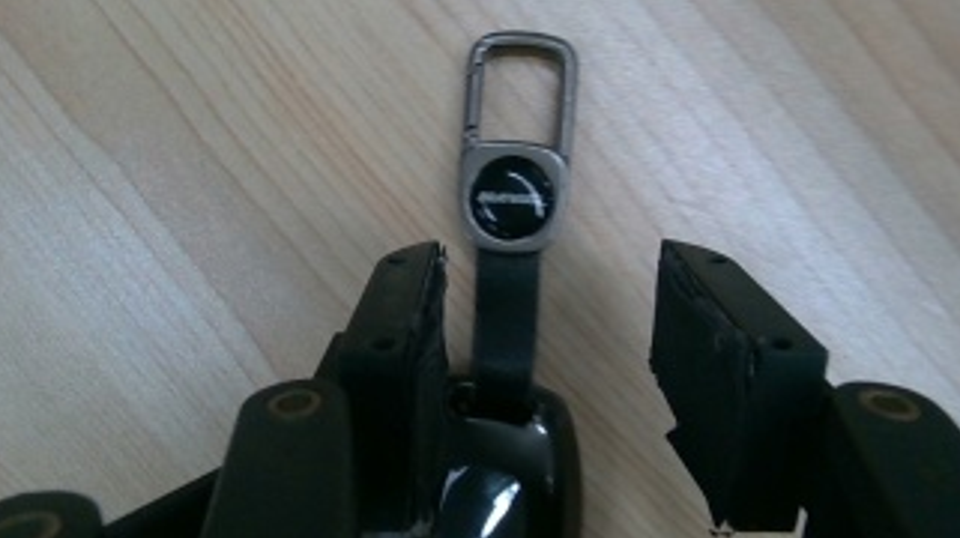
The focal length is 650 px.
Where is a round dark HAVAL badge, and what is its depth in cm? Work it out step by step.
Location: (512, 192)
Opposite edges: (512, 156), (512, 237)
Size in the image = 237 - 156 = 81 px
True size ~ 1.5 cm
Depth = focal length * true size / size in the image = 650 * 1.5 / 81 = 12.0 cm
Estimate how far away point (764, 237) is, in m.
0.130
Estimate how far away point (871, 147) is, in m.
0.129
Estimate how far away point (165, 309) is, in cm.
13.3
